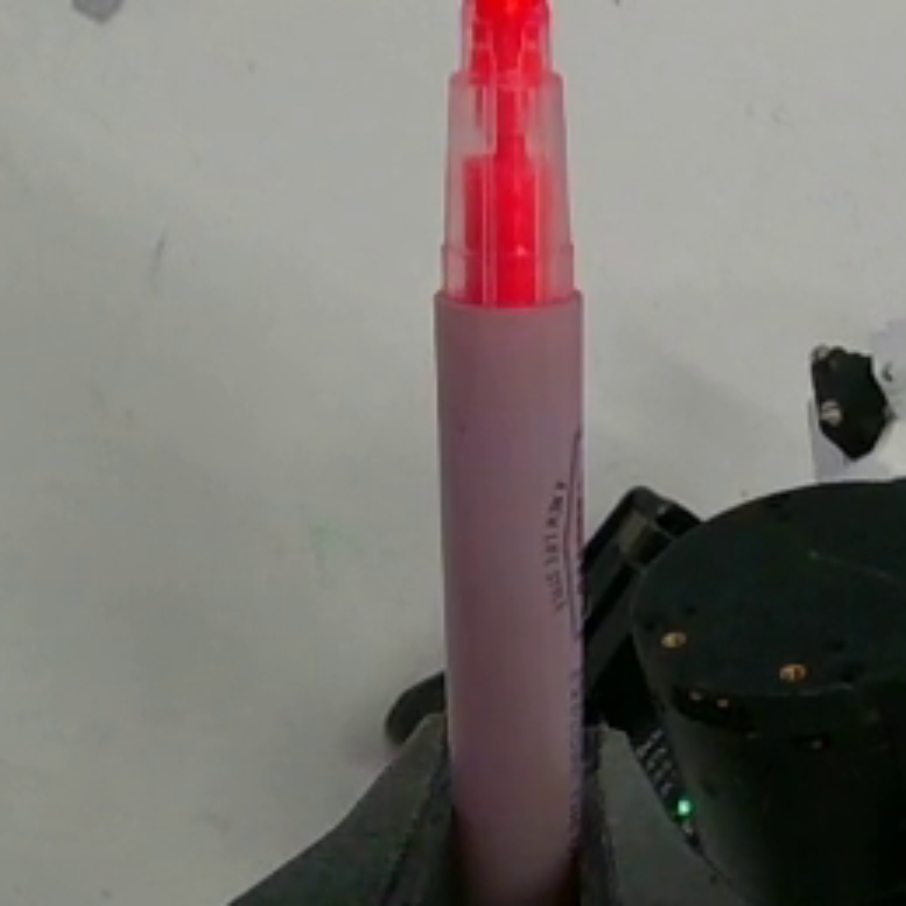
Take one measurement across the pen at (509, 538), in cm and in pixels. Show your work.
True size ≈ 1.0 cm
Opposite edges: (442, 541), (578, 536)
Size in the image = sqrt((578 - 442)^2 + (541 - 536)^2) = 136 px
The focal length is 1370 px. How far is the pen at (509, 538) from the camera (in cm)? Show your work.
Depth = focal length * true size / size in the image = 1370 * 1.0 / 136 = 10.1 cm
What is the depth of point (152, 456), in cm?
37.0
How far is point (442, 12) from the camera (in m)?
0.442
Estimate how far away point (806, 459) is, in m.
0.525
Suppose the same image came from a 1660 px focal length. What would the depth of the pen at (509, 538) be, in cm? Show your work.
Depth = focal length * true size / size in the image = 1660 * 1.0 / 136 = 12.2 cm
